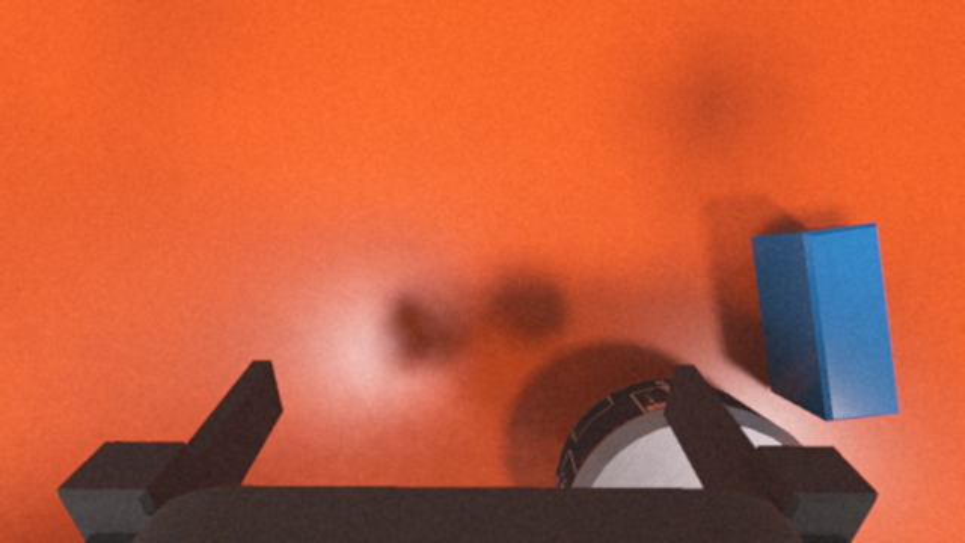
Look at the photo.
What's the lateral misalignment of the block relative to the jaws? 10.5 cm to the right
fingertips to the surface at <24, 395>, full move in tool frame pls 19.5 cm to the left / 4.6 cm down / 5.1 cm forward
Does the TCP fall short of the surface at <397, 391> after 2 cm along its heading? yes
